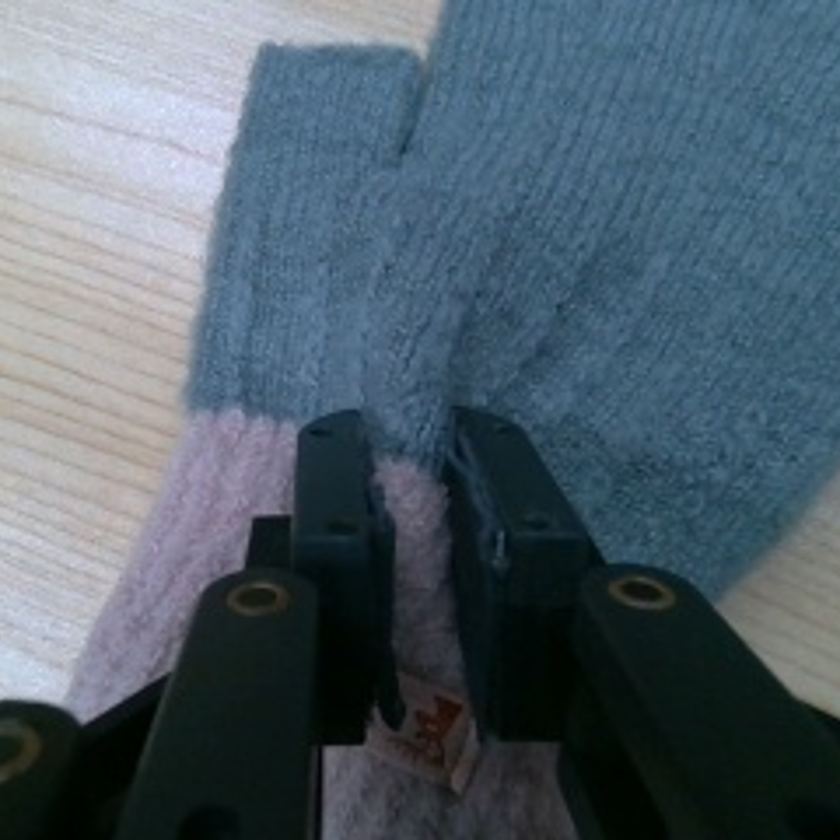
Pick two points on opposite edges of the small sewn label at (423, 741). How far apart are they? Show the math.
True span ≈ 1.1 cm
Endpoints: (410, 772), (446, 692)
Apparent span = √((446 − 410)² + (772 − 692)²) = 88 px
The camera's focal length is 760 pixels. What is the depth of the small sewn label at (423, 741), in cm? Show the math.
Distance from the camera = focal length × true span ÷ apparent span = 760 × 1.1 ÷ 88 = 9.5 cm
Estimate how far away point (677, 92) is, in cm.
10.5
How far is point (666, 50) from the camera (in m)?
0.106
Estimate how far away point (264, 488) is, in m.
0.103
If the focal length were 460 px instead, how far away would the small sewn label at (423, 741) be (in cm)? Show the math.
Distance from the camera = focal length × true span ÷ apparent span = 460 × 1.1 ÷ 88 = 5.8 cm
